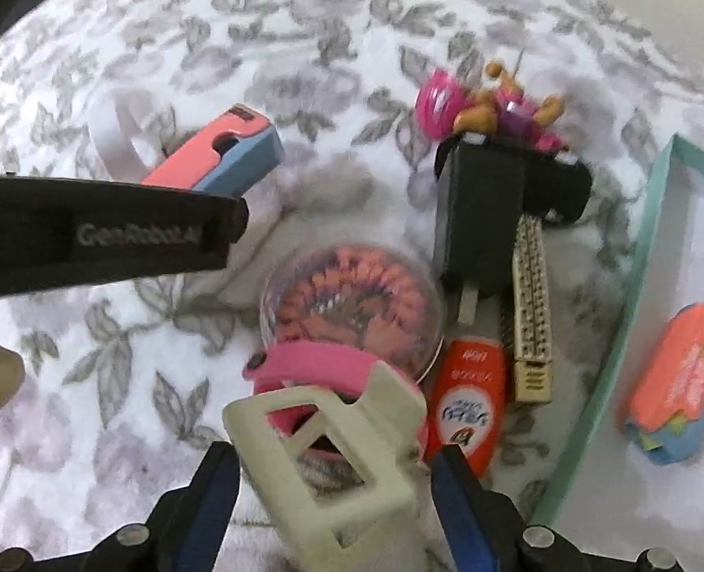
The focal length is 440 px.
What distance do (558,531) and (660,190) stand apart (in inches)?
6.27

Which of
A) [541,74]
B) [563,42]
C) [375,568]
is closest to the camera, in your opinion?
[375,568]

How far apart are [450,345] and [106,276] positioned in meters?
0.124

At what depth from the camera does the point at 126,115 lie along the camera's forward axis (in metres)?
0.239

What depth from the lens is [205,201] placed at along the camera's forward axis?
9.1 centimetres

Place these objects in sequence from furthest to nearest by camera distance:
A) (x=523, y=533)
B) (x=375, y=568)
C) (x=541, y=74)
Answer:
(x=541, y=74) > (x=375, y=568) > (x=523, y=533)

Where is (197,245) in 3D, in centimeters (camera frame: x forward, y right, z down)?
(9.3, -3.4, -0.9)

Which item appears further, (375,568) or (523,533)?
(375,568)

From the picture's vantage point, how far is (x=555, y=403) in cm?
16.1

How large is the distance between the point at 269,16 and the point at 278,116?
0.129 meters

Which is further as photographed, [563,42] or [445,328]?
[563,42]

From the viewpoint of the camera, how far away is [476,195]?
0.156 m

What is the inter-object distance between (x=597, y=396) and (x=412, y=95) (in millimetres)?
188

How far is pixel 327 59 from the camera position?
0.855ft

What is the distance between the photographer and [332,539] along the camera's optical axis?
9.0 cm

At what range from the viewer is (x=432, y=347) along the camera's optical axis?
0.501 feet

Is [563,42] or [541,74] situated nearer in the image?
[541,74]

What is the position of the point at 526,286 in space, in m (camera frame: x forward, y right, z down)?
(0.164, 0.069, -0.001)

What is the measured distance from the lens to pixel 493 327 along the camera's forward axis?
176mm

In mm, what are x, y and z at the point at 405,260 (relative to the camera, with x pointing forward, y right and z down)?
(170, 21, -10)

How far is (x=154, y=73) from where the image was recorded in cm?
28.0

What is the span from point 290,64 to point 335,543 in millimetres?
272

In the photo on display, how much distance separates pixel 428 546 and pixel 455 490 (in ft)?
0.252
